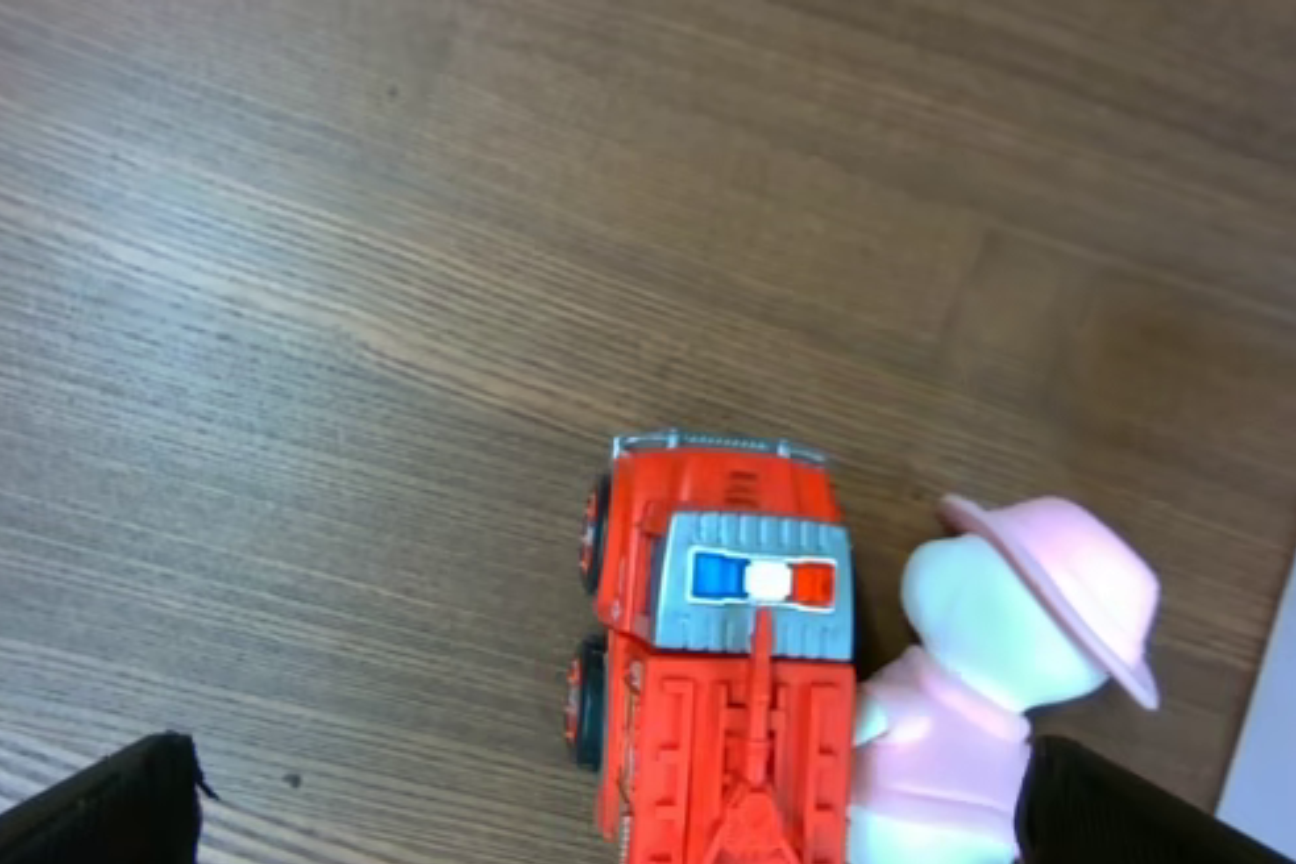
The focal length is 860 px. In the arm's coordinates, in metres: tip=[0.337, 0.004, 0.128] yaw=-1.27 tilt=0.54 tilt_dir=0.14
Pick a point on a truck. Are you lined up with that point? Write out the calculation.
Truck: pixel (712, 659)
Spot straight below the gripper: (564, 636)
Error right in the picture ≈ 0.027 m
Error up in the picture ≈ 0.003 m
Picture right, in the arm's axes = (cos(yaw), sin(yaw)) = (cos(-1.27), sin(-1.27)) = (0.296, -0.955)
Picture up, in the arm's axes = (-sin(yaw), cos(yaw)) = (0.955, 0.296)
Move = error right × picture right + error up × picture up = 0.027 × (0.296, -0.955) + 0.003 × (0.955, 0.296) = (0.011, -0.025) m
Target = tip + move = (0.337, 0.004) + (0.011, -0.025) = (0.348, -0.021) m
Distance to move = √(0.011² + (-0.025)²) = 0.027 m
Lined up (within 0.02 m)? 0.027 ≥ 0.02, so no
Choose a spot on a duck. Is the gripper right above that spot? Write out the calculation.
Duck: pixel (991, 699)
Spot straight below the gripper: (564, 636)
Error right in the picture ≈ 0.101 m
Error up in the picture ≈ -0.011 m
Picture right, in the arm's axes = (cos(yaw), sin(yaw)) = (cos(-1.27), sin(-1.27)) = (0.296, -0.955)
Picture up, in the arm's axes = (-sin(yaw), cos(yaw)) = (0.955, 0.296)
Move = error right × picture right + error up × picture up = 0.101 × (0.296, -0.955) + (-0.011) × (0.955, 0.296) = (0.019, -0.100) m
Target = tip + move = (0.337, 0.004) + (0.019, -0.100) = (0.356, -0.096) m
Distance to move = √(0.019² + (-0.100)²) = 0.102 m
Lined up (within 0.02 m)? 0.102 ≥ 0.02, so no
